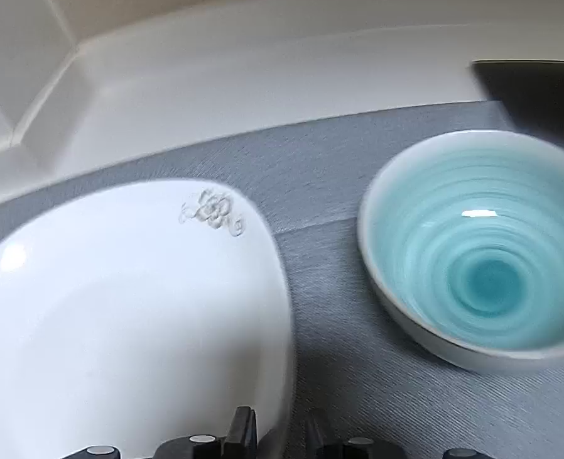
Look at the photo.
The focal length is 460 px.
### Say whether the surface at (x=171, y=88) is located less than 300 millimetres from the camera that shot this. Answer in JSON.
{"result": false}

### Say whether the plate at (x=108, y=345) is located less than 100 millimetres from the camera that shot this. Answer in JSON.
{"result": false}

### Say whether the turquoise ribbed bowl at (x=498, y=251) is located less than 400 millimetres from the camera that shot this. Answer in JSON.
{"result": true}

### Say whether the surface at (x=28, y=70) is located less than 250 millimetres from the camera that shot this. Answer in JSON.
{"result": false}

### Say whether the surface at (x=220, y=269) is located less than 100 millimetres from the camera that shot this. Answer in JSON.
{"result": false}

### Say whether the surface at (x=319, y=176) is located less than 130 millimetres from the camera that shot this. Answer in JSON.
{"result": false}

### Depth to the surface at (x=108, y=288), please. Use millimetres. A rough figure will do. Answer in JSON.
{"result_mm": 259}

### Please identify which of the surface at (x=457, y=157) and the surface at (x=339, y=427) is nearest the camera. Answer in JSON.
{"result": "surface at (x=339, y=427)"}

